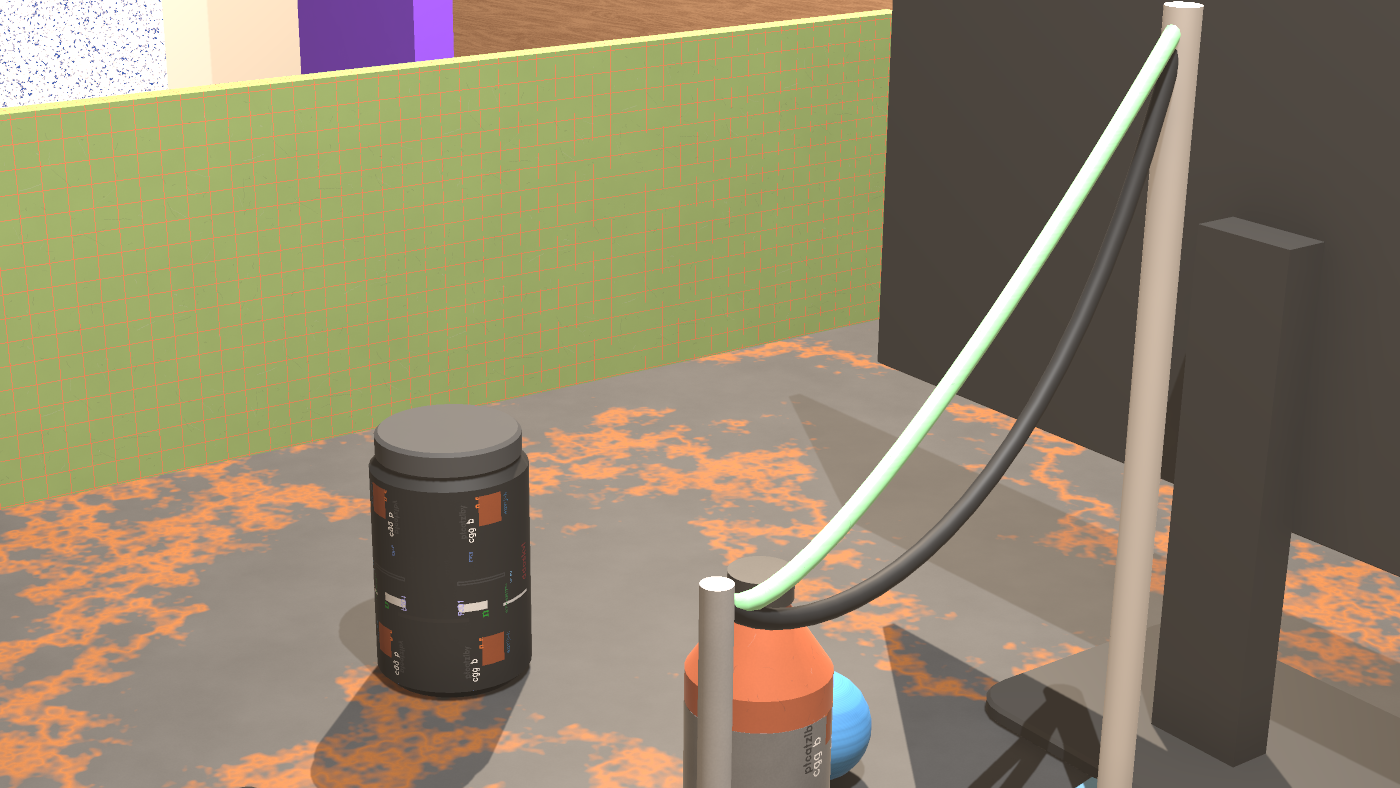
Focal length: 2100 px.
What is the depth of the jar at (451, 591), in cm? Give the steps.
Real size ≈ 15.8 cm
Opposite edges: (447, 404), (454, 696)
Size in pixels = sqrt((454 - 447)^2 + (696 - 404)^2) = 292 px
Distance = focal length * real size / size in pixels = 2100 * 15.8 / 292 = 113.6 cm
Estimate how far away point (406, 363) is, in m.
1.627
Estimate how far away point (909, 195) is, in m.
1.217
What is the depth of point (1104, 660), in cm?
116.8
